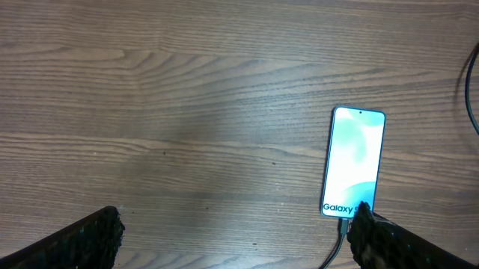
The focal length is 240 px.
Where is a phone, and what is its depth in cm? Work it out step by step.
Location: (352, 172)
Endpoints: (345, 217), (360, 108)
Span in pixels = √((360 − 345)² + (217 − 108)²) = 110 px
Physical span ≈ 15.8 cm
Depth = focal length × physical span ÷ span in pixels = 240 × 15.8 ÷ 110 = 34.5 cm
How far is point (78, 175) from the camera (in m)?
0.342
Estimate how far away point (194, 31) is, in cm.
34.2
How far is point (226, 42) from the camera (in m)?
0.344
